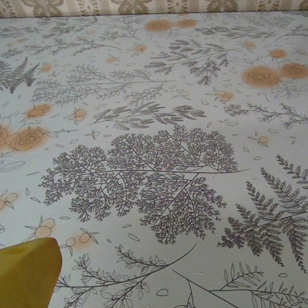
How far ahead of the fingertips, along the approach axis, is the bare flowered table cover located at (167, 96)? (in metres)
0.190 m

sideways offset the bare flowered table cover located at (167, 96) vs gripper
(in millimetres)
Left 15 mm

